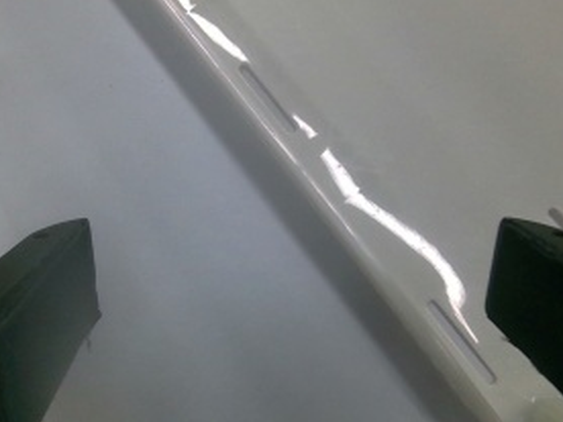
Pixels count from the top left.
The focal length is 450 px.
Of the surface at (527, 243) and the surface at (11, 133), the more distant from the viewpoint is the surface at (11, 133).
The surface at (515, 206) sits 0.174 metres from the camera.
The 3D distance between the surface at (527, 243) and the surface at (400, 298) comes to 0.087 metres.
The surface at (364, 17) and the surface at (396, 347) are 0.131 metres apart.
From the lens, the surface at (364, 17) is about 0.184 metres away.
